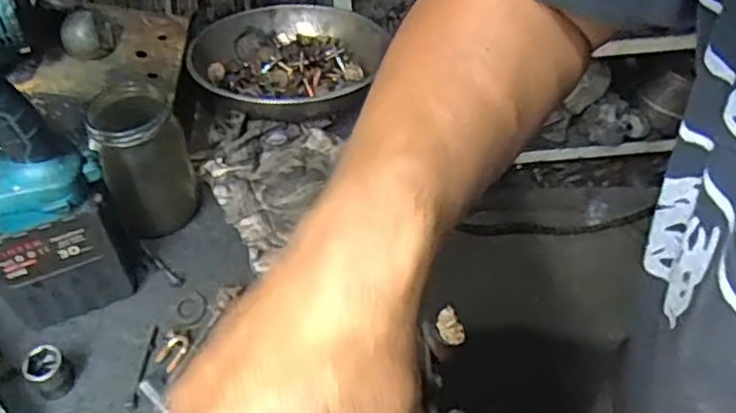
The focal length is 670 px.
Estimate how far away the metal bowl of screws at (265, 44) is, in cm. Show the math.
Endpoints: (187, 50), (378, 69)
Real size ≈ 23.9 cm
Size in pixels = sqrt((378 - 187)^2 + (69 - 50)^2) = 192 px
Depth = focal length * real size / size in pixels = 670 * 23.9 / 192 = 83.4 cm
